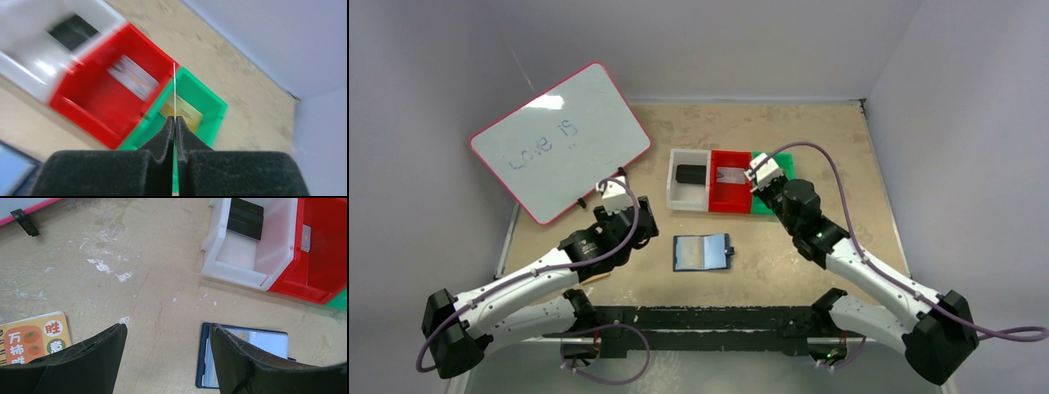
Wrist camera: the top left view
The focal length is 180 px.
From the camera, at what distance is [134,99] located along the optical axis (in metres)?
0.346

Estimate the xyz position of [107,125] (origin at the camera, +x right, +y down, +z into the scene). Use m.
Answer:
(-0.120, 0.043, 0.307)

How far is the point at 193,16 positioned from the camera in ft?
1.707

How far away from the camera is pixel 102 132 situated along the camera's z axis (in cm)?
26.4

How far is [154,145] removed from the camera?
8.3cm

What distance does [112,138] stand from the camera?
0.873 feet

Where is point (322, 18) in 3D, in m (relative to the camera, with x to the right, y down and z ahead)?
(0.353, -0.202, 0.427)

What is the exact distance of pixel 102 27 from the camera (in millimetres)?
333

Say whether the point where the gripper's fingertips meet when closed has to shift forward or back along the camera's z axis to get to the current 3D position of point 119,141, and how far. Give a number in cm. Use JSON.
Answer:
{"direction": "forward", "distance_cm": 11.6}

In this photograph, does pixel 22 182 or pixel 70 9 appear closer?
pixel 22 182

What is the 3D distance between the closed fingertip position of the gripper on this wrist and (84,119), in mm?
173

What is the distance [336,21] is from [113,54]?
0.517 metres

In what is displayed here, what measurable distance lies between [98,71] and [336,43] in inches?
22.66

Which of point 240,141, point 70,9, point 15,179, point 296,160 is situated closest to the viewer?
point 15,179

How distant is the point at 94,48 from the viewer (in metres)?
0.261

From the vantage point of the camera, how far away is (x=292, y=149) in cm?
51.5

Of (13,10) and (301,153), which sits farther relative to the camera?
(301,153)

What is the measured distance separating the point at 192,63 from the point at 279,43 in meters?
0.281

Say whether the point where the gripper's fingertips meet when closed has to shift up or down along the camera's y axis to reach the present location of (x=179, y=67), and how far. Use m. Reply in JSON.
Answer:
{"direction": "up", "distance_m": 0.076}

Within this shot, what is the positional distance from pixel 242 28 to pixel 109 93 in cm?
43.5

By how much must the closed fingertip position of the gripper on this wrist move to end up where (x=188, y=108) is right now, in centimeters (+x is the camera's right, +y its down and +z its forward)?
(2.7, 0.2, 23.1)

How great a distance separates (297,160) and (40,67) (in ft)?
2.108

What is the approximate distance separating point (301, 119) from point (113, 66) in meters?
0.601

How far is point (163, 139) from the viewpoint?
0.092 meters

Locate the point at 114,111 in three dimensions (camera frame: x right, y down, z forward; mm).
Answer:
(-112, 20, 321)

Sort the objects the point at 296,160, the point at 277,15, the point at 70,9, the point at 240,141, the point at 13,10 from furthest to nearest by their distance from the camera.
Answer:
the point at 296,160
the point at 277,15
the point at 240,141
the point at 70,9
the point at 13,10

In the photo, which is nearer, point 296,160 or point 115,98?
point 115,98
